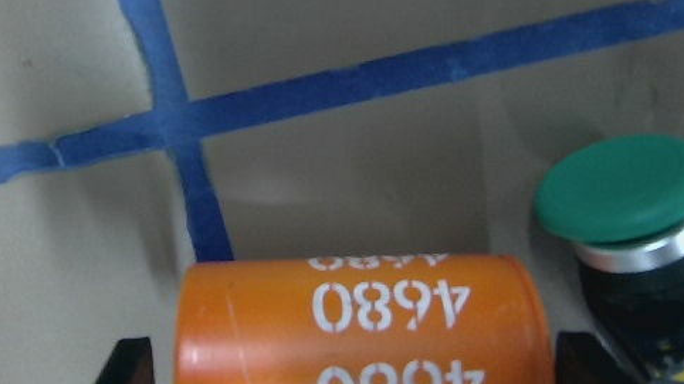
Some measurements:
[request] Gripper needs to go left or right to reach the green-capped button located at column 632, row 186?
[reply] right
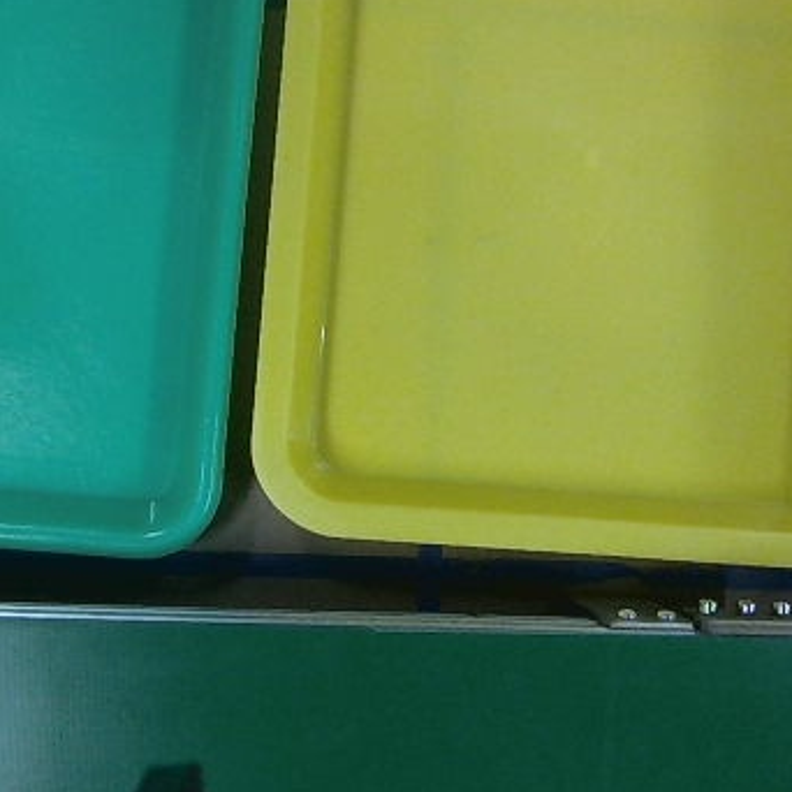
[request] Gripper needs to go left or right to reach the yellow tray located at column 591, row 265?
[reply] right
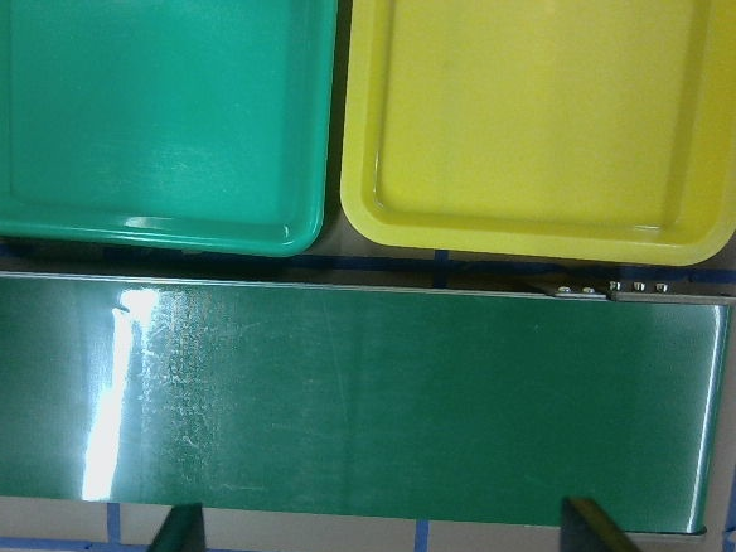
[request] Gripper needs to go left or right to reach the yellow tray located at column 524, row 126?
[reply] right
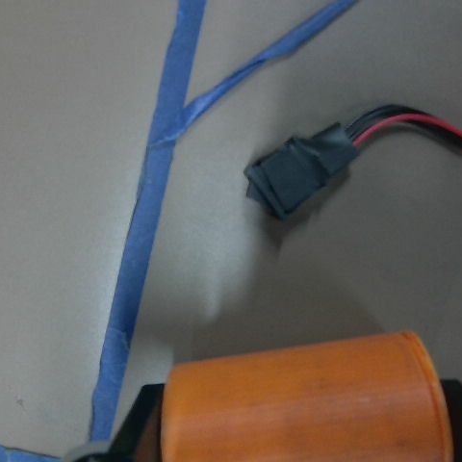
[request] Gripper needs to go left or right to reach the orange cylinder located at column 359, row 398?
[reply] right
